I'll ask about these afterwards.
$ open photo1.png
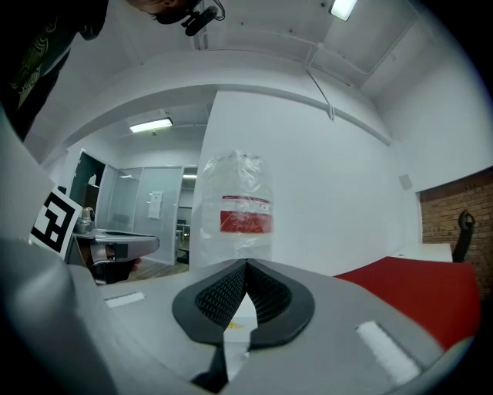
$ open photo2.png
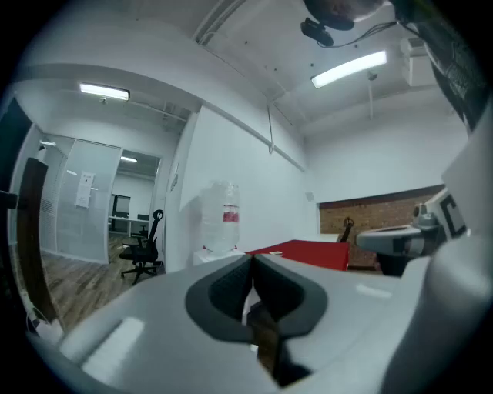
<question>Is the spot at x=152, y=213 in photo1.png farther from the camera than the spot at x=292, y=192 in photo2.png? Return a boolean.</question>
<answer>true</answer>
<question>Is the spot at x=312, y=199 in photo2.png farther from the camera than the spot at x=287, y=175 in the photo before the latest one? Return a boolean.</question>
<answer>true</answer>
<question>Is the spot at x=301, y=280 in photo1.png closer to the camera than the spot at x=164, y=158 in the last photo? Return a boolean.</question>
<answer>true</answer>
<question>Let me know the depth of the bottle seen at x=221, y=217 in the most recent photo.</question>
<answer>65.2 centimeters</answer>
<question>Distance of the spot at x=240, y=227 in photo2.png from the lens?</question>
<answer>106.4 centimeters</answer>
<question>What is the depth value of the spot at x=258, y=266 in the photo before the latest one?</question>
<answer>9.2 centimeters</answer>
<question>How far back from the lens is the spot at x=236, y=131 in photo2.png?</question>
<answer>118.9 centimeters</answer>
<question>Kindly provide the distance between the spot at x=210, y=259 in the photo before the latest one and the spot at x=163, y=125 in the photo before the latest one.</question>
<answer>277.6 centimeters</answer>
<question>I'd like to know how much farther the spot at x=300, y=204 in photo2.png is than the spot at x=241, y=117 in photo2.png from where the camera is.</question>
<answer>87.5 centimeters</answer>
